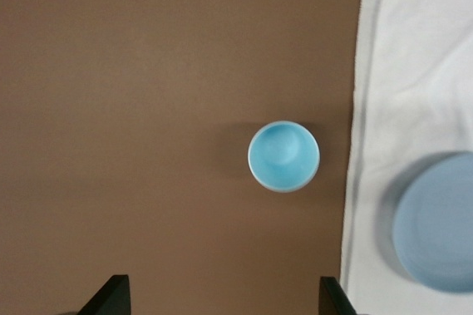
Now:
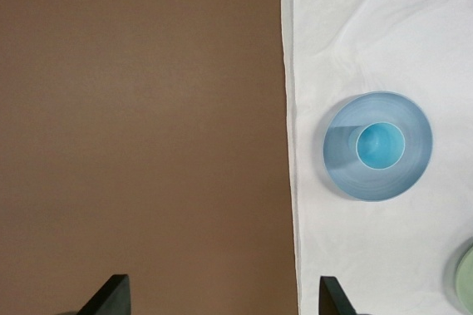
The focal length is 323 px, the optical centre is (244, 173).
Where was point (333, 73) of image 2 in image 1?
[420, 120]
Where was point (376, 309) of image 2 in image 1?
out of view
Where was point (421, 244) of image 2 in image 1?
out of view
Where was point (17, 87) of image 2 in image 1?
out of view
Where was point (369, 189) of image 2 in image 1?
[446, 276]
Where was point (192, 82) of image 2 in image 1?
[225, 115]
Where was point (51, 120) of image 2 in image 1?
[33, 146]
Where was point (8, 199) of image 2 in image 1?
out of view
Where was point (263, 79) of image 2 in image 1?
[322, 119]
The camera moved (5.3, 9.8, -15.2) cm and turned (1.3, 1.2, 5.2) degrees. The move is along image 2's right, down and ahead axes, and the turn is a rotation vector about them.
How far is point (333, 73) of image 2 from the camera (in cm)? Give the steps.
In image 1: (420, 120)
Lens distortion: small
Without the rotation = (420, 120) rotated by (-1.3, -1.2, -5.2) degrees = (406, 113)
Shift in x = 406 − 333 = 73 px
Pixels from centre = 406 − 244 = 162 px
Depth = (focal length × move right − pixels from centre × move ahead) / shift = (323 × 5.3 − 162 × (-15.2)) / 73 = (1711.9 − (-2462.4)) / 73 = 4174.3 / 73 = 57.2 cm
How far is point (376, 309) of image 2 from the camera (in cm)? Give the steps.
In image 1: out of view, so can't triangulate
Depth ≈ 66.6 cm
